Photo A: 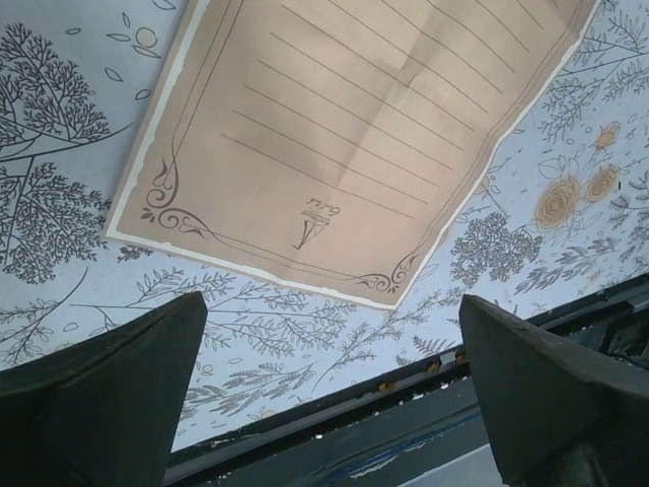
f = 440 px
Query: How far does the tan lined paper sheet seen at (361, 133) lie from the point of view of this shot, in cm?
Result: About 22.2 cm.
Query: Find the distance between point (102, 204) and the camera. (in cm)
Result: Looks like 19.4 cm.
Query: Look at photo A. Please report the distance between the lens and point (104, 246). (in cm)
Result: Maybe 20.4 cm.
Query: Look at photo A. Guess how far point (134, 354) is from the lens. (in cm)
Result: Around 9.9 cm.
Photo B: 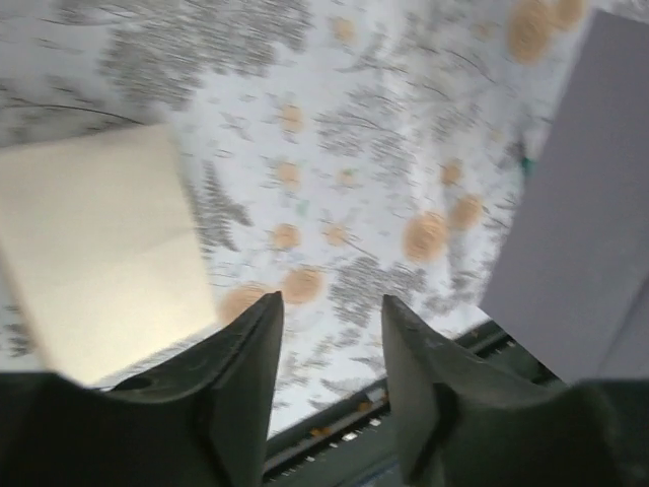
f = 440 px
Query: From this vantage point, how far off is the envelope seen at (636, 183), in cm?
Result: About 20.6 cm from the camera.
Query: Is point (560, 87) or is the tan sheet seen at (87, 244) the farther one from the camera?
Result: Point (560, 87) lies farther out.
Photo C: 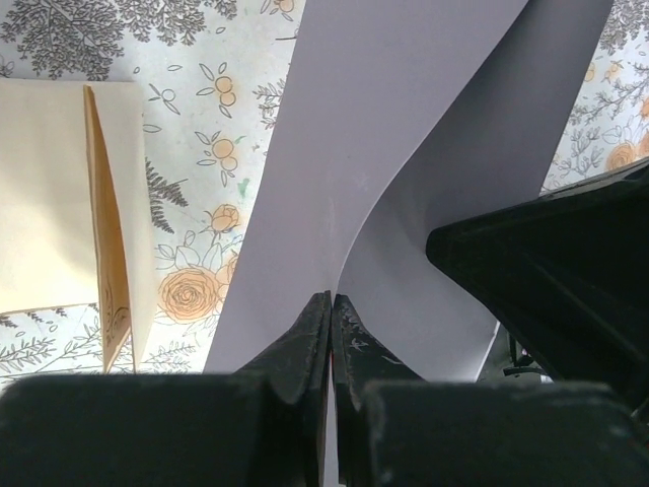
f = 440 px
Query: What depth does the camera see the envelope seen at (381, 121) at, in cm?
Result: Roughly 12.7 cm.
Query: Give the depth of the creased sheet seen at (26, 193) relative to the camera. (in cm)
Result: The creased sheet seen at (26, 193) sits about 23.6 cm away.
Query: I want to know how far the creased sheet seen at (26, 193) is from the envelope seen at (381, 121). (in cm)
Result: 20.8 cm
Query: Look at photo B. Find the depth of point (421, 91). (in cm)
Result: 30.2 cm or so.
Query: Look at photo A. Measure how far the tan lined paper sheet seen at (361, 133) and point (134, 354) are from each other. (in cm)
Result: That's roughly 16.0 cm.
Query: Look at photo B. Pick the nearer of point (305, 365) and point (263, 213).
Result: Point (263, 213) sits closer.
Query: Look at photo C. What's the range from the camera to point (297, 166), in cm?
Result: 15.2 cm.
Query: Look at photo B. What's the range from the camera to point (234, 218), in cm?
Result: Roughly 27.9 cm.
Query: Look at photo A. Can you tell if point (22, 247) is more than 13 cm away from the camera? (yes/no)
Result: Yes
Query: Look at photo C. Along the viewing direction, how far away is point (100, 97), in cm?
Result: Point (100, 97) sits about 23.3 cm away.
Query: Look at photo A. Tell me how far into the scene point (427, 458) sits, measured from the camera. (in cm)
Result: Somewhere near 41.1 cm.
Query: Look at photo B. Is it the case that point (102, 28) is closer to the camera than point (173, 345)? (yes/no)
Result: Yes
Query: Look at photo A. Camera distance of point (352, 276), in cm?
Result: I'd say 26.8 cm.
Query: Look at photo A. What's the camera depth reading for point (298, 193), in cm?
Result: Roughly 22.6 cm.
